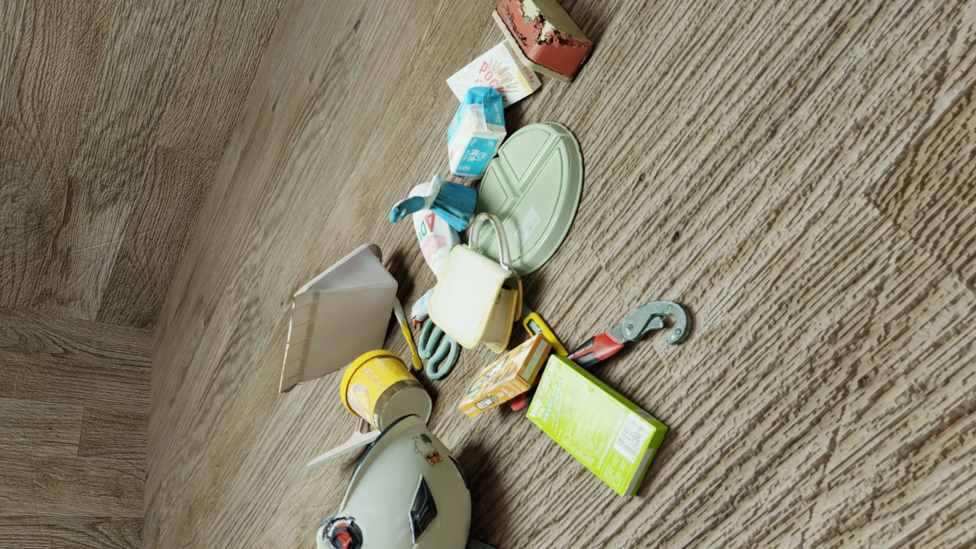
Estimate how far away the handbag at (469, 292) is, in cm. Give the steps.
Edge pixels: (477, 215), (476, 346)
Actual size parallel to the image plane ≈ 18.4 cm
Size in the image = √((477 − 476)² + (346 − 215)²) = 131 px
Focal length ≈ 700 px
Depth = focal length × actual size ÷ size in the image = 700 × 18.4 ÷ 131 = 98.3 cm
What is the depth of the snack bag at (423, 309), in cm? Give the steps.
Edge pixels: (433, 287), (413, 325)
Actual size parallel to the image plane ≈ 7.1 cm
Size in the image = √((433 − 413)² + (325 − 287)²) = 43 px
Depth = focal length × actual size ÷ size in the image = 700 × 7.1 ÷ 43 = 115.6 cm
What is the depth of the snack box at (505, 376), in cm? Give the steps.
Edge pixels: (458, 407), (552, 346)
Actual size parallel to the image plane ≈ 14.3 cm
Size in the image = √((552 − 458)² + (407 − 346)²) = 112 px
Depth = focal length × actual size ÷ size in the image = 700 × 14.3 ÷ 112 = 89.4 cm
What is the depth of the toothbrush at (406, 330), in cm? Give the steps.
Edge pixels: (394, 298), (419, 371)
Actual size parallel to the image plane ≈ 13.4 cm
Size in the image = √((419 − 394)² + (371 − 298)²) = 77 px
Depth = focal length × actual size ÷ size in the image = 700 × 13.4 ÷ 77 = 121.8 cm
